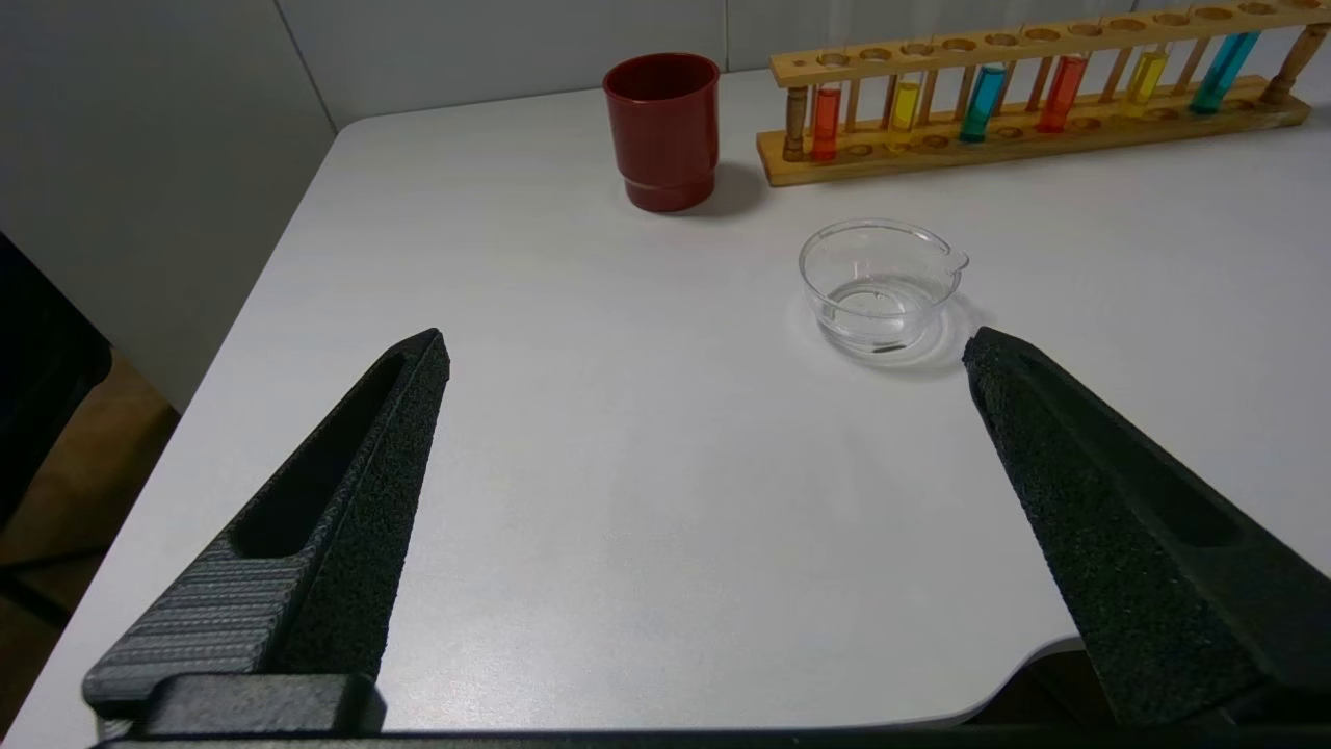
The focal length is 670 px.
<question>Poking the red cup so it drifts away from the yellow tube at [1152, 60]: right or left side, as the camera sees it?</question>
<answer>right</answer>
<question>After rotating the image 360 degrees, does the yellow tube appear to the left of the red cup?</question>
<answer>no</answer>
